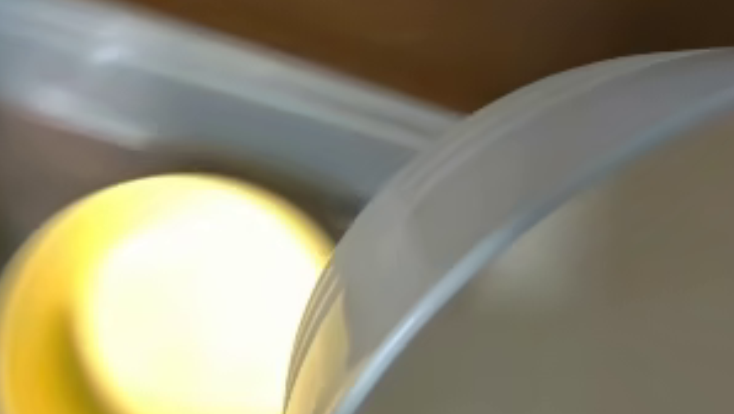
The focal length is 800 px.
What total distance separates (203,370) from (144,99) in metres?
0.112

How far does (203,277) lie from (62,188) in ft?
0.219

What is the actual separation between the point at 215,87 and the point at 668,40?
0.628 feet

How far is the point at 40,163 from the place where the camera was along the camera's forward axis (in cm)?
30.7

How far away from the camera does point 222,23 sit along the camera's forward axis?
328mm

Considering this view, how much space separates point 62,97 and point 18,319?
9.6cm

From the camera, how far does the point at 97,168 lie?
31.1 centimetres

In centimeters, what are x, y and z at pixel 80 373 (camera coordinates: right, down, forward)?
(-10.9, 6.3, 29.1)

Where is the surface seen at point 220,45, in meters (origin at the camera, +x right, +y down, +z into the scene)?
(-0.061, -0.066, 0.327)

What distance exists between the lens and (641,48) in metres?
0.354

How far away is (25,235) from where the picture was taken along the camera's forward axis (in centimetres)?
30.2

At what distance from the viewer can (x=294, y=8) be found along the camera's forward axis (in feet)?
1.094

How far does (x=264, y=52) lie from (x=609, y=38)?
145 millimetres

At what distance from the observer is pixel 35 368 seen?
271 mm

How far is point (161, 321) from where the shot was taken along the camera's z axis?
30.4 cm

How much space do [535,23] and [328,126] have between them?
0.098m

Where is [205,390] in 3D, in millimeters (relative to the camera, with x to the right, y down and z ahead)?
(-63, 71, 302)

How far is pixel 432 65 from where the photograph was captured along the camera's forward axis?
1.112 ft

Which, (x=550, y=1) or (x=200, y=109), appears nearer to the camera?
(x=200, y=109)
